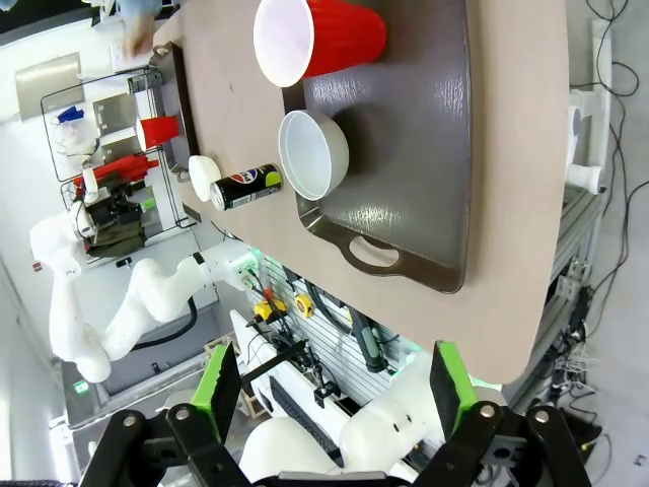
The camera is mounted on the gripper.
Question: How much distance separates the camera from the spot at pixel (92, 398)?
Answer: 354.3 cm

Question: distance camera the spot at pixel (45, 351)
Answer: 343.4 cm

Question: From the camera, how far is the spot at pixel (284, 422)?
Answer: 52.4 cm

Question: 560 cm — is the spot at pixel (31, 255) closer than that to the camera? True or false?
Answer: true

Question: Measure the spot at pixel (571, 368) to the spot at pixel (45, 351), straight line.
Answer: 499.6 cm

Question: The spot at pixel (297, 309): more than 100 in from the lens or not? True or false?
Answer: false

